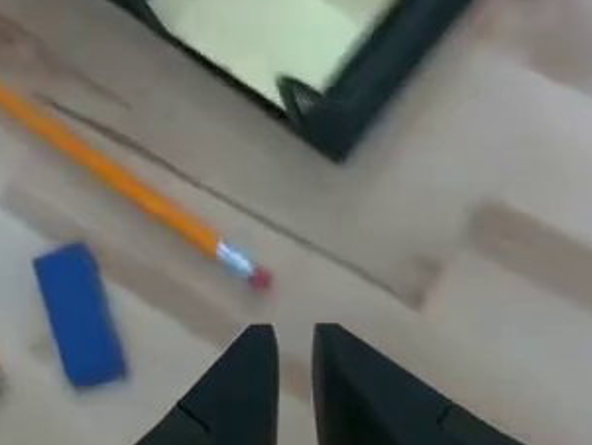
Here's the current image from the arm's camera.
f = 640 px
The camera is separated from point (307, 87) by 21.9 cm.
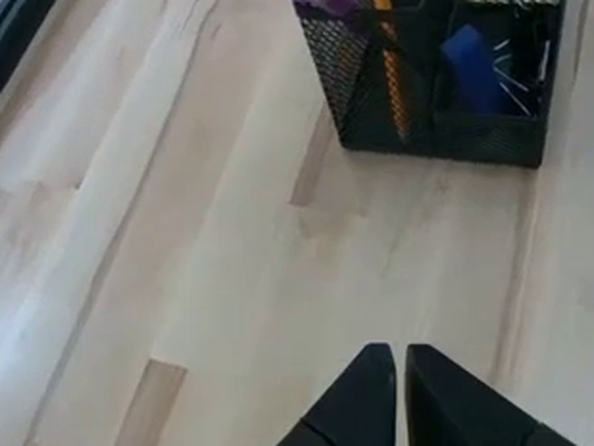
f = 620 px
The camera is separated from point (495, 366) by 26.2 cm.
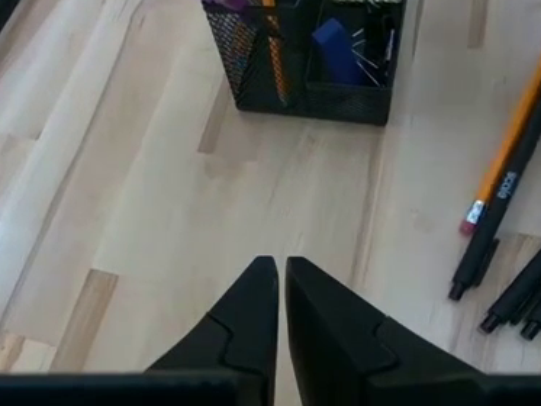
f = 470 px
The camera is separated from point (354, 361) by 6.2 cm.
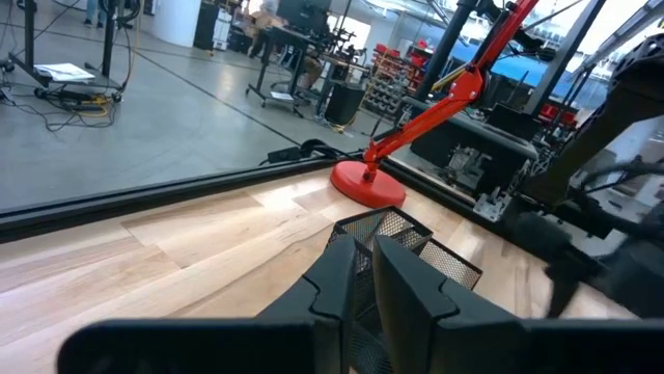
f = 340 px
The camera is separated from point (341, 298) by 6.5 cm.
